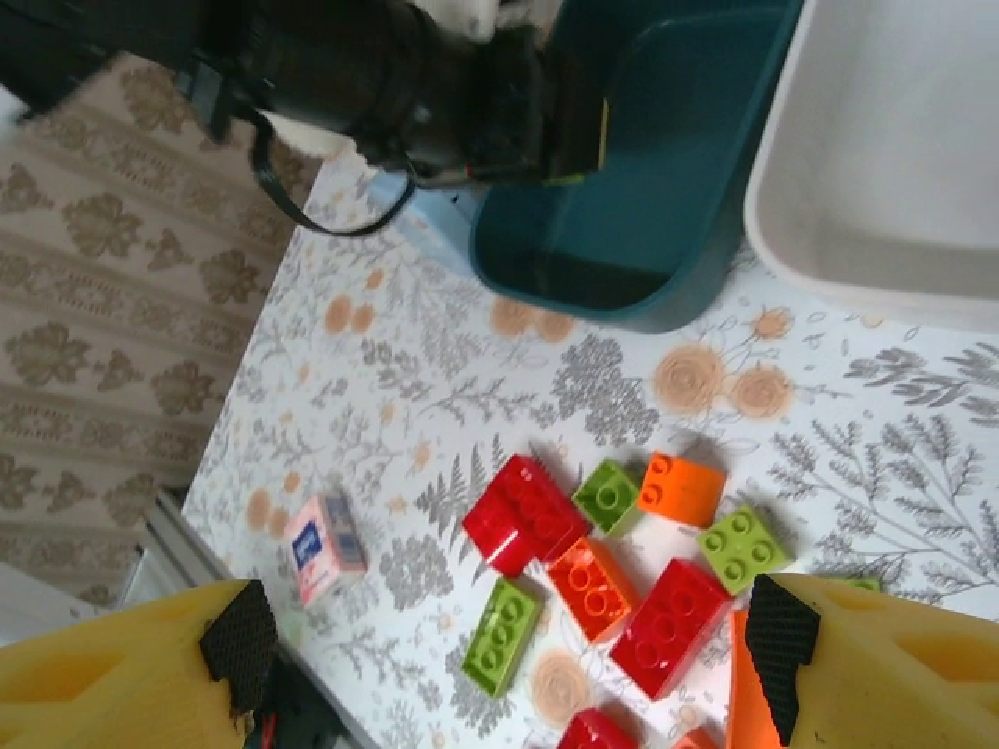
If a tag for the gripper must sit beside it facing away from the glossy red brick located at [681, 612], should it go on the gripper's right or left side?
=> left
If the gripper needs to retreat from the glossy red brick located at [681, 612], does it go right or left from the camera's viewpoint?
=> left
